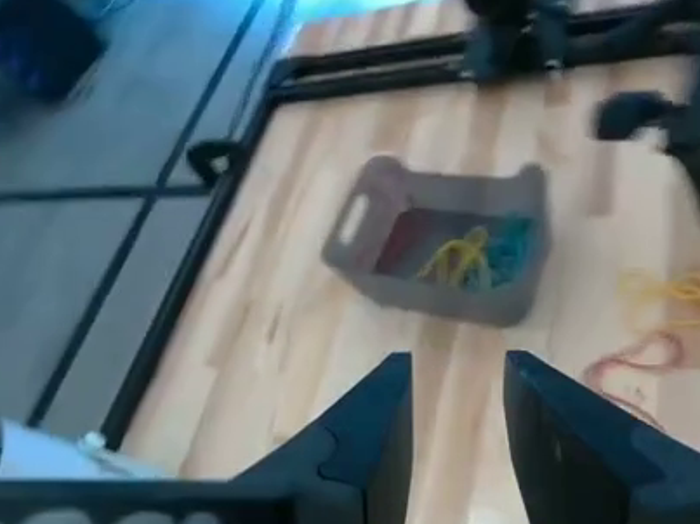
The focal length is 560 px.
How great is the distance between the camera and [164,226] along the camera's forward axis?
2381 millimetres

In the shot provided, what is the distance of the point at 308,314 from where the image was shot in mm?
625

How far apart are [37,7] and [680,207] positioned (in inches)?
145.32

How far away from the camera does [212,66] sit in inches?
116.32

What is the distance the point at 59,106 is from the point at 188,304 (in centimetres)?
324.3

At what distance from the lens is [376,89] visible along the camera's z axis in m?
0.785

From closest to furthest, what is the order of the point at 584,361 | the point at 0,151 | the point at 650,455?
1. the point at 650,455
2. the point at 584,361
3. the point at 0,151

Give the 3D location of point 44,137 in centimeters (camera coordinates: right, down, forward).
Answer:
(-167.3, -68.3, 331.3)

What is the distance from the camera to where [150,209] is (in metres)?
2.497

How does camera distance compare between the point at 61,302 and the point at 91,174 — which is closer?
the point at 61,302

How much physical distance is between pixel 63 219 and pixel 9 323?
53.9 centimetres

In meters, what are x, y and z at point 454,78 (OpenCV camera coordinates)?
(0.137, -0.237, 0.726)

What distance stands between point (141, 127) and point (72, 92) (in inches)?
34.96

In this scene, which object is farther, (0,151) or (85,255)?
(0,151)

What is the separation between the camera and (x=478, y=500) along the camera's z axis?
0.440 meters

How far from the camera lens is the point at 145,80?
3.189m

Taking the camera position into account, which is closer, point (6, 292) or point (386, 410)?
point (386, 410)

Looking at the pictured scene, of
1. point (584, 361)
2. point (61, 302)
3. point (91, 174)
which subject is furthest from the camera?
point (91, 174)

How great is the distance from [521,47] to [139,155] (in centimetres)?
244.0

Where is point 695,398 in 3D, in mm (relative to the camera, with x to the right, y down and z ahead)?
(269, 106, 405)

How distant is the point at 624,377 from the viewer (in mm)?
439

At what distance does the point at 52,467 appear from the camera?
0.458m

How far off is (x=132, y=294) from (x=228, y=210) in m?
1.594
